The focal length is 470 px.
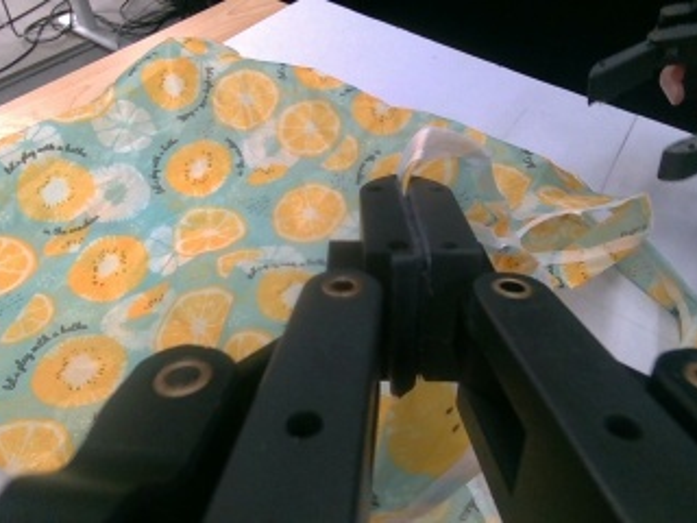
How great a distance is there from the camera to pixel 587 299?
0.311 m

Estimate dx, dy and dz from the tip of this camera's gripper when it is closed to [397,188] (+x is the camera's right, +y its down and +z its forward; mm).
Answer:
(5, -16, 25)

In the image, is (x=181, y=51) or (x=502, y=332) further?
(x=181, y=51)

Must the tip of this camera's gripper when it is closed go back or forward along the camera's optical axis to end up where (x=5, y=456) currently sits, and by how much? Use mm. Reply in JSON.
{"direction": "forward", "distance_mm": 113}

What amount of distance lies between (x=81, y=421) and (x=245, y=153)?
0.210m

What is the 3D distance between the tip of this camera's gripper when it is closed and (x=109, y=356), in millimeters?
216

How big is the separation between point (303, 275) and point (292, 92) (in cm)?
15.7

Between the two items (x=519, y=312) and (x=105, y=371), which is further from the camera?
(x=105, y=371)

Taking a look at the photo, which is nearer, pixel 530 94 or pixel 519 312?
pixel 519 312

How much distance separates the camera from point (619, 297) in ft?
1.027

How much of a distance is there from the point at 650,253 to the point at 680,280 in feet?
0.085

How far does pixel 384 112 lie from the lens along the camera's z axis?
14.78 inches

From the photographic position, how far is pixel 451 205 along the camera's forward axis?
0.116 meters

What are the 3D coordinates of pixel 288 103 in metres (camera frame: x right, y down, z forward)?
(-0.046, -0.123, 0.370)

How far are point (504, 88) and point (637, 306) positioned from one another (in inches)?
10.60

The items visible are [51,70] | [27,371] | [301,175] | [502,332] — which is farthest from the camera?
[51,70]

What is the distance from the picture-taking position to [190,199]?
1.124 feet

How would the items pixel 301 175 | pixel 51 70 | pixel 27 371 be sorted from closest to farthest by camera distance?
pixel 27 371, pixel 301 175, pixel 51 70

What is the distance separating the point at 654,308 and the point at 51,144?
17.13 inches

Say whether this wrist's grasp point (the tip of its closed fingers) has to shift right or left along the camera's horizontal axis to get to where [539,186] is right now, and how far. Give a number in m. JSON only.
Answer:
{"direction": "right", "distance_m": 0.123}

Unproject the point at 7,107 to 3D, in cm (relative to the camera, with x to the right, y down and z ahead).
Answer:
(-31.0, -14.0, 44.2)

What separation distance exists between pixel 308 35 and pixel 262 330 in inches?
14.91

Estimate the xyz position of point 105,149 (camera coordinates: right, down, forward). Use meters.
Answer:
(-0.178, -0.082, 0.353)

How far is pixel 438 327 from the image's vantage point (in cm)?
9.5

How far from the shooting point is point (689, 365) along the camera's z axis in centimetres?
6.3

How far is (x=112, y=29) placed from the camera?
1.700m

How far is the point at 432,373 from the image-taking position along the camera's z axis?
0.317 feet
